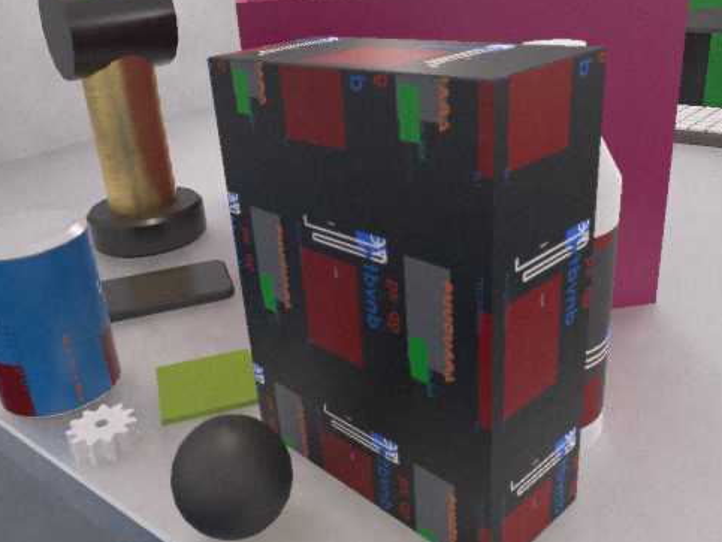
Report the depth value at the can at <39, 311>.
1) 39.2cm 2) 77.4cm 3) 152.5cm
1
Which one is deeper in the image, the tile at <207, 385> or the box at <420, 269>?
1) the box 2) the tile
2
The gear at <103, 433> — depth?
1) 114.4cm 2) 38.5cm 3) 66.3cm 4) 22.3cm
2
